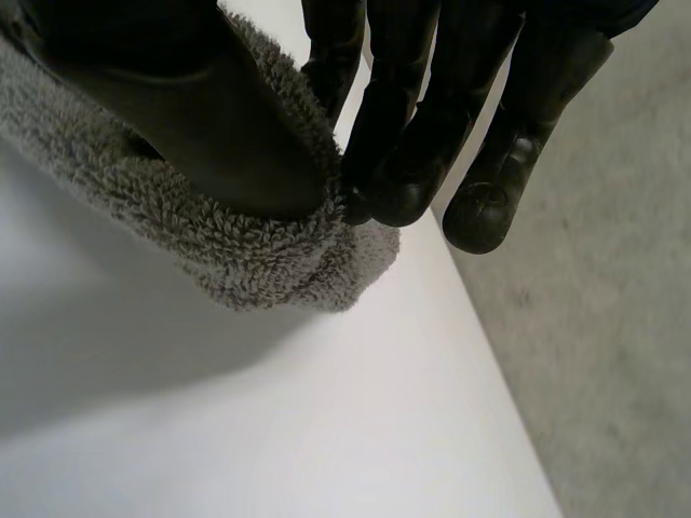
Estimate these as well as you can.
Query: The point at (484,290) or the point at (610,232): which one is nearer the camera?
Result: the point at (610,232)
Query: Does the point at (365,330) or the point at (571,358) sit farther from the camera?
Result: the point at (571,358)
Query: Quick one: the point at (465,398) nearer the lens than the point at (542,384)? (Y/N)
Result: Y
